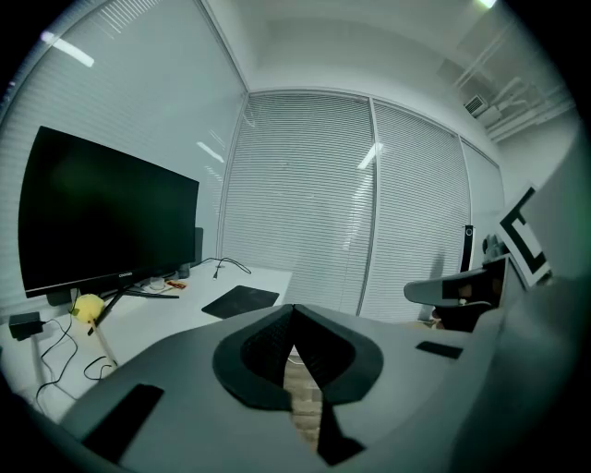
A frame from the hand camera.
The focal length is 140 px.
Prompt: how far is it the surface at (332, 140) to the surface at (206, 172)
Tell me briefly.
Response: Approximately 92.1 centimetres.

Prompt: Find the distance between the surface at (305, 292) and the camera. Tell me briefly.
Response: Estimated at 96.2 centimetres.

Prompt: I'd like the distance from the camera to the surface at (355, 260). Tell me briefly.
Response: The surface at (355, 260) sits about 92.4 centimetres away.

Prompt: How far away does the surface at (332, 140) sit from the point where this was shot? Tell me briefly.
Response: 90.4 centimetres.

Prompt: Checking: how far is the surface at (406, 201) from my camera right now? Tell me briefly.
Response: The surface at (406, 201) sits about 86.6 centimetres away.

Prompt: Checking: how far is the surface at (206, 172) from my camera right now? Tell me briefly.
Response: 76.2 centimetres.

